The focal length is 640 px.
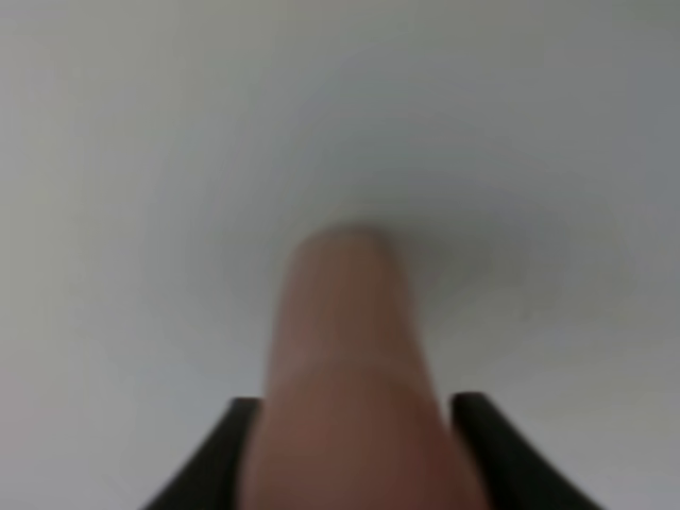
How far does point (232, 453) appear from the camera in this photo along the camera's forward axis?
0.10 metres

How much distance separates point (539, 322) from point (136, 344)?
0.330 feet

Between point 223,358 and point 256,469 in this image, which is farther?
point 223,358

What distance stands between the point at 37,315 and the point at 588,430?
0.14 metres

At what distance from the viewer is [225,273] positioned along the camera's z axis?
15.7cm

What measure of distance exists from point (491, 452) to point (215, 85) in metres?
0.10

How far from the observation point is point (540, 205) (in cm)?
15.1

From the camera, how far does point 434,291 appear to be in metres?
0.16

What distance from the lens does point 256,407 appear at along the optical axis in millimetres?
112

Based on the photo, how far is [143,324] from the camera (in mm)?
162

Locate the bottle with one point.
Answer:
(346, 360)

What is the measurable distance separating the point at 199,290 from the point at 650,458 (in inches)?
4.89

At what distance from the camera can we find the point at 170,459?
17.3 cm

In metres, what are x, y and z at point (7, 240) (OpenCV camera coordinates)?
(-0.081, -0.004, 0.156)

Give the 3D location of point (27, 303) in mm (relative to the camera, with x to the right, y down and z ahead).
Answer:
(-79, 11, 160)

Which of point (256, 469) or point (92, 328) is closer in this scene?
point (256, 469)

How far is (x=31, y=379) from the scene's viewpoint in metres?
0.17

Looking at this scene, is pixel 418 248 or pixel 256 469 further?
pixel 418 248
